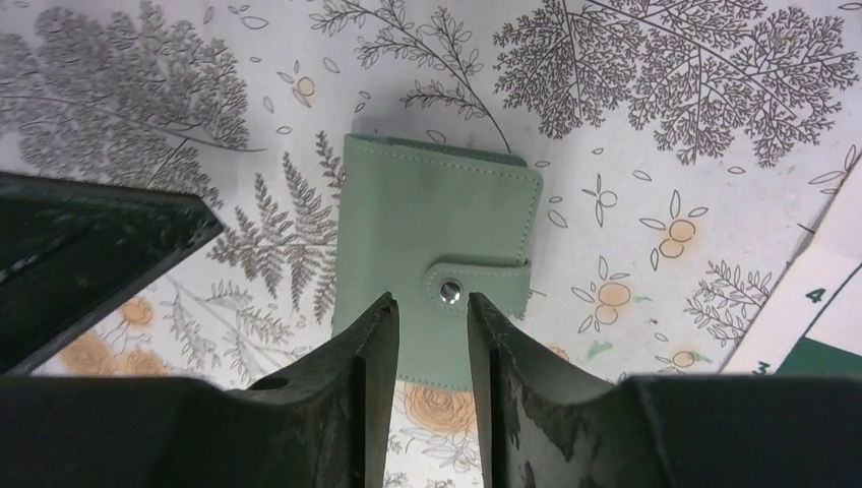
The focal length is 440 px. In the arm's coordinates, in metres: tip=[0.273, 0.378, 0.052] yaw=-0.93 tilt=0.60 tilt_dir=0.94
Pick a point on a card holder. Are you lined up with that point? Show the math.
Card holder: pixel (432, 224)
Where the gripper would land, going straight down: (448, 272)
Gap right in the image ~ -0.006 m
Gap up in the image ~ 0.020 m
Image right, in the arm's axes = (cos(yaw), sin(yaw)) = (cos(-0.93), sin(-0.93)) = (0.598, -0.802)
Image up, in the arm's axes = (-sin(yaw), cos(yaw)) = (0.802, 0.598)
Move = gap right * image right + gap up * image up = -0.006 * (0.598, -0.802) + 0.020 * (0.802, 0.598) = (0.012, 0.017) m
Target = tip + move = (0.273, 0.378) + (0.012, 0.017) = (0.285, 0.395) m
Distance to move = sqrt(0.012**2 + 0.017**2) = 0.021 m
Lined up (within 0.02 m)? 0.021 >= 0.02, so no
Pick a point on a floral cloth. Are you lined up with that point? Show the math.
Floral cloth: pixel (662, 103)
Where the gripper would land, going straight down: (448, 272)
Gap right in the image ~ 0.076 m
Gap up in the image ~ 0.065 m
Image right, in the arm's axes = (cos(yaw), sin(yaw)) = (cos(-0.93), sin(-0.93)) = (0.598, -0.802)
Image up, in the arm's axes = (-sin(yaw), cos(yaw)) = (0.802, 0.598)
Move = gap right * image right + gap up * image up = 0.076 * (0.598, -0.802) + 0.065 * (0.802, 0.598) = (0.098, -0.022) m
Target = tip + move = (0.273, 0.378) + (0.098, -0.022) = (0.371, 0.356) m
Distance to move = sqrt(0.098**2 + (-0.022)**2) = 0.100 m
Lined up (within 0.02 m)? 0.100 >= 0.02, so no
